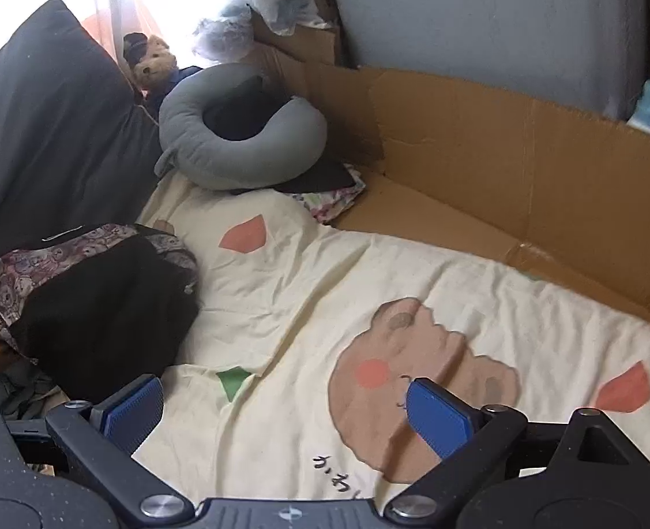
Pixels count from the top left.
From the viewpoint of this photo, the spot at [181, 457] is 438 millimeters away.
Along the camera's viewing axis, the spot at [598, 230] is 454 millimeters out.
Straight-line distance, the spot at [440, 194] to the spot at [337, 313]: 286 millimeters.
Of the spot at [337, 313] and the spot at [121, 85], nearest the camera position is the spot at [337, 313].
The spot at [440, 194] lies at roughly 679 millimeters from the camera.
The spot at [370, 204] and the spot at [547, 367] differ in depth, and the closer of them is the spot at [547, 367].
